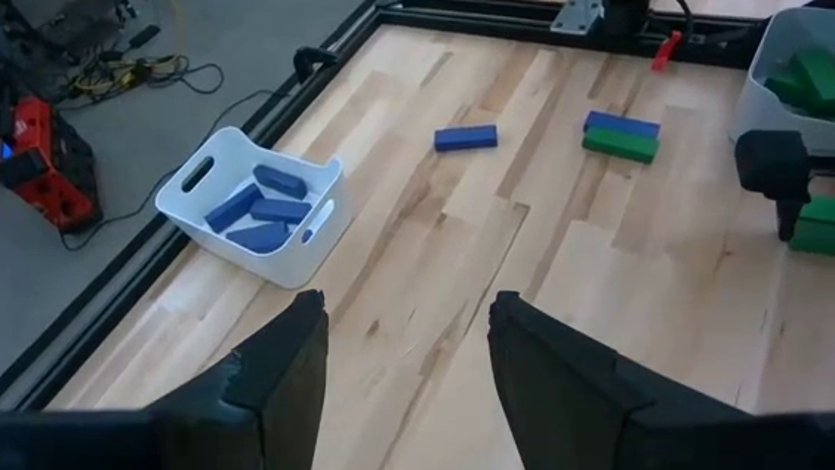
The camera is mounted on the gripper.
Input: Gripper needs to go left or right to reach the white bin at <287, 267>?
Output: Left.
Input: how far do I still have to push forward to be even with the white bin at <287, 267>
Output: 13.8 in.
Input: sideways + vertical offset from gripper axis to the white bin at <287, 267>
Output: Left: 3.6 in, down: 5.9 in.
